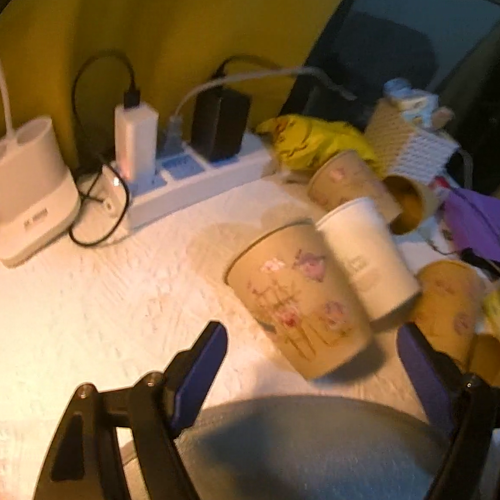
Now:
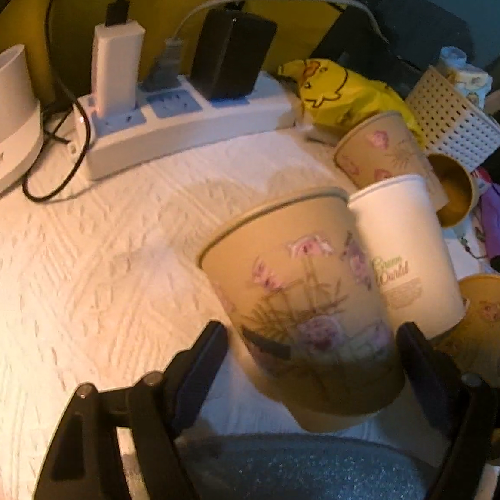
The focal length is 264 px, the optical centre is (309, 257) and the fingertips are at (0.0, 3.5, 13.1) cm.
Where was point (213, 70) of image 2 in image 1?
[209, 138]
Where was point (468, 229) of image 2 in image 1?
[435, 232]
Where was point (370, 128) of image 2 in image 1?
[331, 167]
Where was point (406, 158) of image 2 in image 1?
[361, 185]
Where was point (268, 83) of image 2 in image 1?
[251, 140]
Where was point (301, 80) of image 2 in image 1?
[275, 135]
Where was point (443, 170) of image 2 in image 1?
[400, 186]
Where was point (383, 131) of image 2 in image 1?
[341, 167]
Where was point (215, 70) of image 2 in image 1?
[211, 139]
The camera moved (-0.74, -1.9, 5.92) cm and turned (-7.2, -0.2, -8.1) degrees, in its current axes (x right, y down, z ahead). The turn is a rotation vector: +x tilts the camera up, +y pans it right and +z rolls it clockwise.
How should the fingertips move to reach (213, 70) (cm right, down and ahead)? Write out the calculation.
Match in image 1: (209, 138)
Lens distortion: too large to triangulate
Estimated depth ≈ 13.8 cm
Right of the camera ≈ -6.6 cm
Down from the camera ≈ -12.8 cm
From the fingertips = (right, down, depth) - fingertips = (-6.6, -12.8, 13.8) - (0.0, 3.5, 13.1) = (-6.6, -16.3, 0.7) cm
Between the fingers? no
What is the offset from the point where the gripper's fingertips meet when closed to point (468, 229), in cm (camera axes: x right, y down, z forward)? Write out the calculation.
Match in image 1: (435, 232)
Lens distortion: too large to triangulate
Estimated depth ≈ 28.1 cm
Right of the camera ≈ 19.5 cm
Down from the camera ≈ -3.4 cm
From the fingertips = (right, down, depth) - fingertips = (19.5, -3.4, 28.1) - (0.0, 3.5, 13.1) = (19.5, -6.9, 15.0) cm
Between the fingers? no
